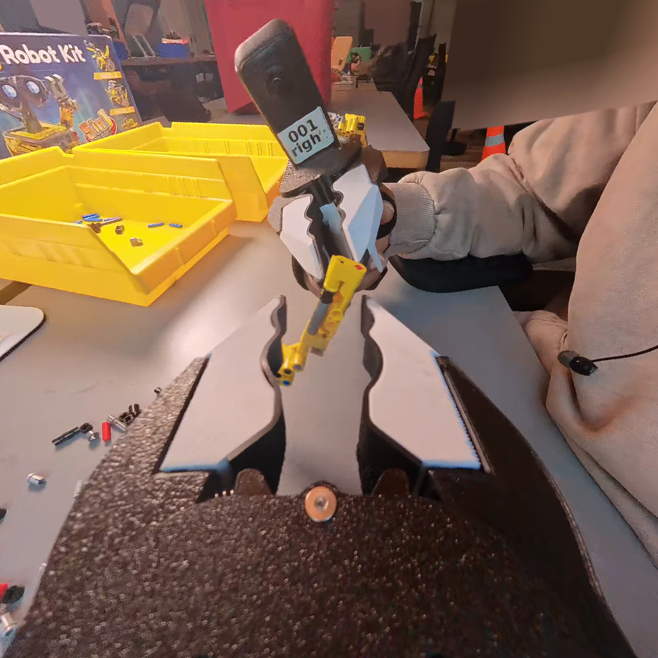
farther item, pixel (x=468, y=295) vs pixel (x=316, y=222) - pixel (x=468, y=295)
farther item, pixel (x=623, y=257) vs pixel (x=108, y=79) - pixel (x=108, y=79)
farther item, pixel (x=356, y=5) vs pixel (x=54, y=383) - pixel (x=356, y=5)
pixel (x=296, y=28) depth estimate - 72.3 centimetres
